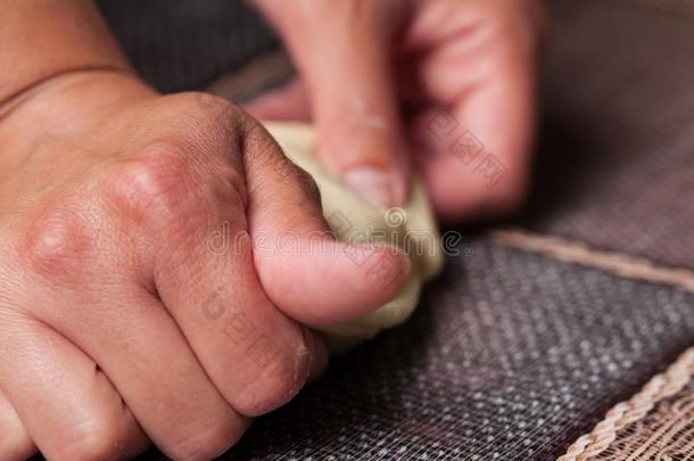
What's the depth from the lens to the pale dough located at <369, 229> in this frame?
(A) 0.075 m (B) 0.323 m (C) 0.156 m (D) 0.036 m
B
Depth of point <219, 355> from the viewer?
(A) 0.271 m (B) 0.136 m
A
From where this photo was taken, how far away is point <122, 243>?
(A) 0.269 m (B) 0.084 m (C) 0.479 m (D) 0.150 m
A
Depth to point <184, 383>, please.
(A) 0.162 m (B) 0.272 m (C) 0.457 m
B
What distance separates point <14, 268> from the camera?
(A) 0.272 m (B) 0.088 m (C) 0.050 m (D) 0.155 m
A
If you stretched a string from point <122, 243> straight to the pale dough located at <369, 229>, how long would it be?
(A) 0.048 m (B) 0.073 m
B
